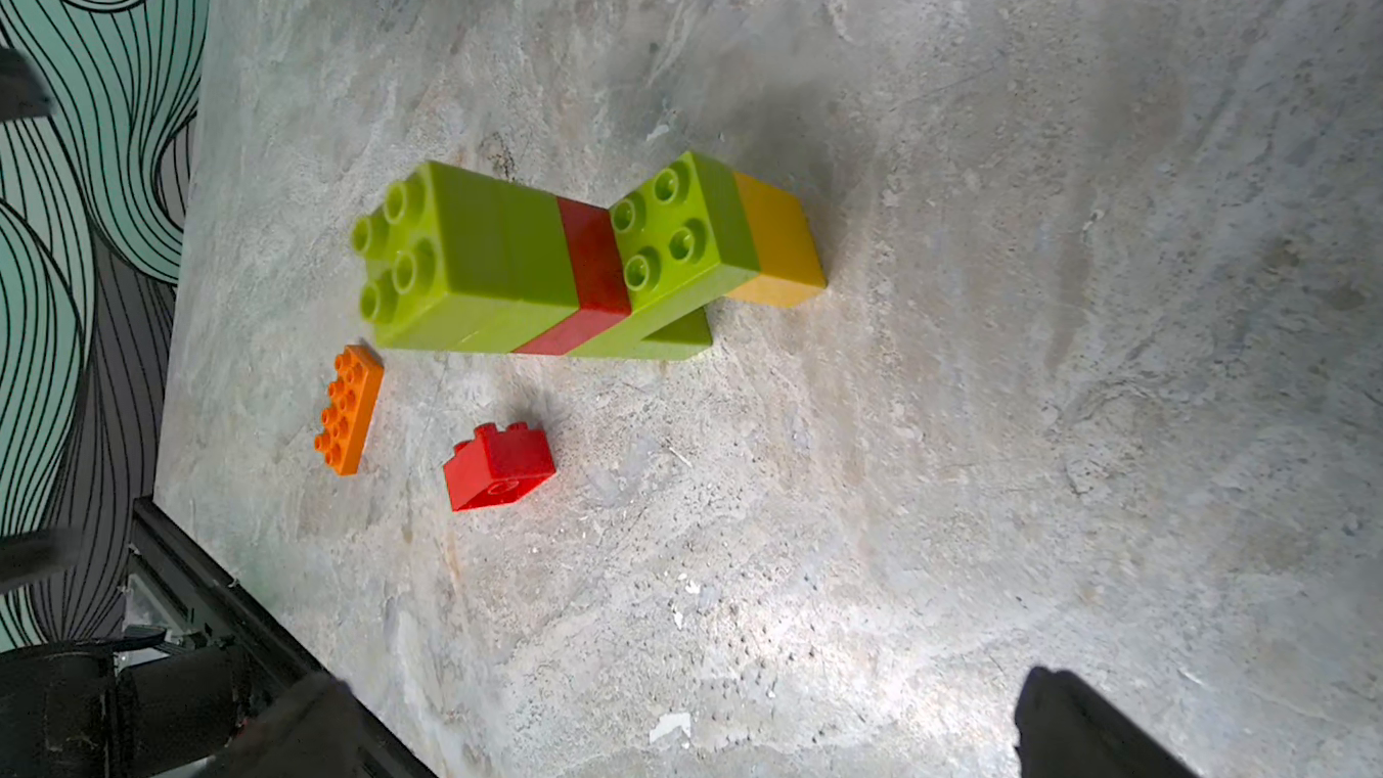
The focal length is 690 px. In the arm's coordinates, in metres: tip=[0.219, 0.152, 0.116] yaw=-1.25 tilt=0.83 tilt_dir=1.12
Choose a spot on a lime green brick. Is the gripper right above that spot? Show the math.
Lime green brick: at (460, 242)
Going straight down, the gripper lands at: (947, 549)
Gap right in the picture ≈ -0.075 m
Gap up in the picture ≈ 0.071 m
Picture right, in the arm's axes = (cos(yaw), sin(yaw)) = (cos(-1.25), sin(-1.25)) = (0.315, -0.949)
Picture up, in the arm's axes = (-sin(yaw), cos(yaw)) = (0.949, 0.315)
Move = gap right × picture right + gap up × picture up = -0.075 × (0.315, -0.949) + 0.071 × (0.949, 0.315) = (0.044, 0.094) m
Target = tip + move = (0.219, 0.152) + (0.044, 0.094) = (0.263, 0.246) m
Length of the move = √(0.044² + 0.094²) = 0.104 m
Lined up (within 0.02 m)? 0.104 ≥ 0.02, so no
